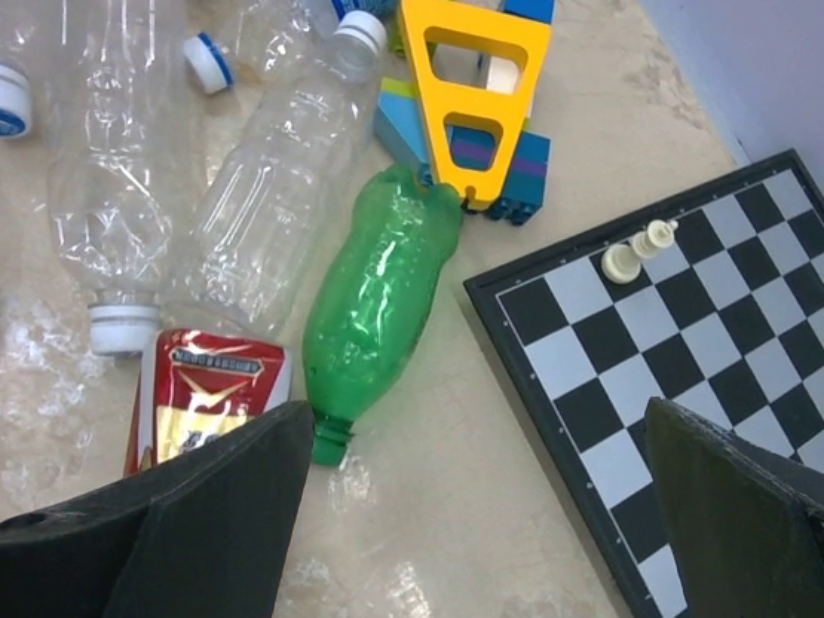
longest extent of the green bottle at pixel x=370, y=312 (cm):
14.7
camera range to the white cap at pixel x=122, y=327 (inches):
11.0
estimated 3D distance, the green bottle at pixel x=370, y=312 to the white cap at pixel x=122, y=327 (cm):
11.9
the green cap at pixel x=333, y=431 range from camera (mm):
295
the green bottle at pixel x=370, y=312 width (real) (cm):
5.6
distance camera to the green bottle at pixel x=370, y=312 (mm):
294
